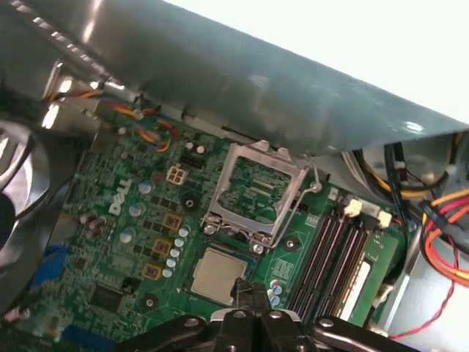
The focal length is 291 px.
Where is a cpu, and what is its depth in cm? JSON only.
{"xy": [218, 273], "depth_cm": 19.7}
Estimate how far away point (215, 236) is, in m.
0.201
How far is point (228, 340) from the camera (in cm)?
8.3
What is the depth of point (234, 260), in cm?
19.7
